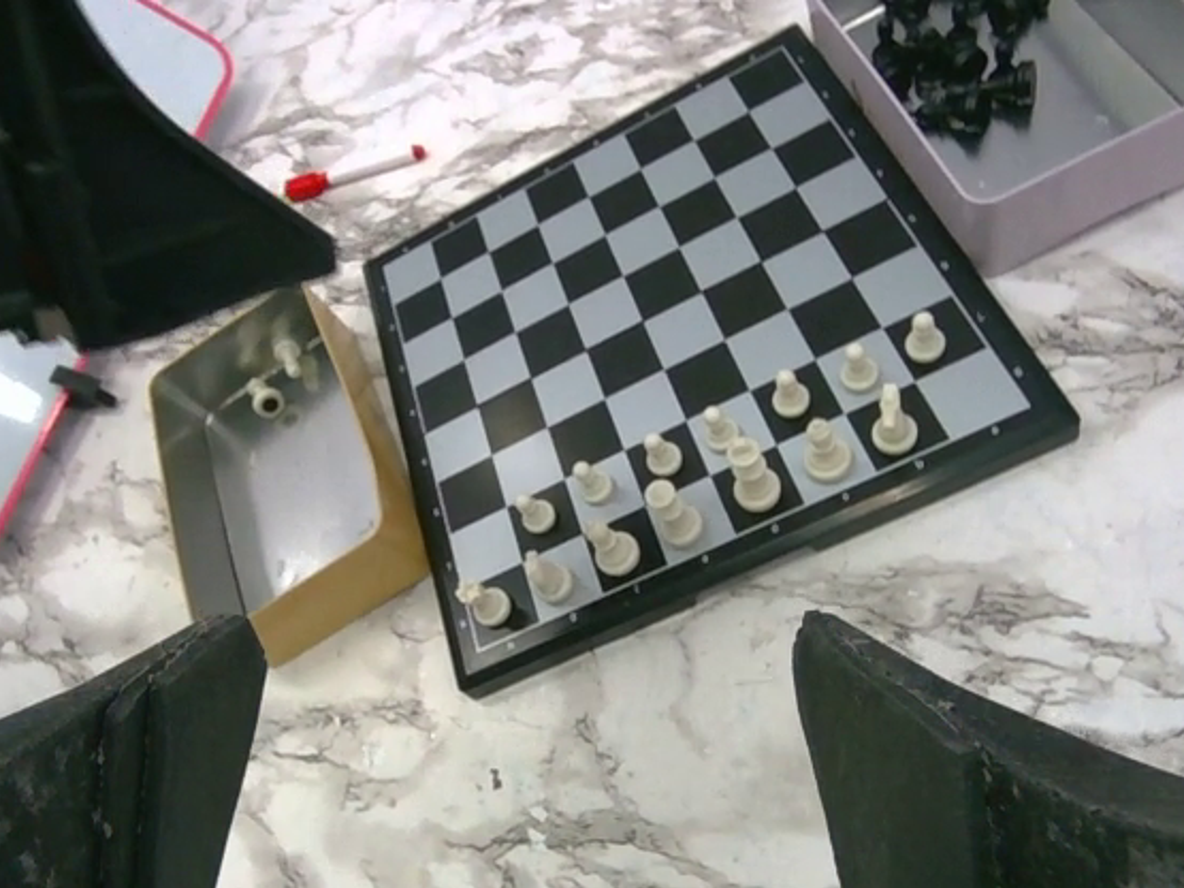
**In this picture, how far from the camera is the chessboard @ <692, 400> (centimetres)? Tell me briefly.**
The chessboard @ <692, 400> appears at a camera distance of 43.0cm.

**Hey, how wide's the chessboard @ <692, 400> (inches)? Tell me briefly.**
The chessboard @ <692, 400> is roughly 11.0in across.

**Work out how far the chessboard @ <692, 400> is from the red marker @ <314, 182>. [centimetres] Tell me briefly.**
The segment joining the chessboard @ <692, 400> and the red marker @ <314, 182> has a length of 34.4cm.

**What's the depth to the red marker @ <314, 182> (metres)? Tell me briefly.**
The red marker @ <314, 182> appears at a camera distance of 0.624m.

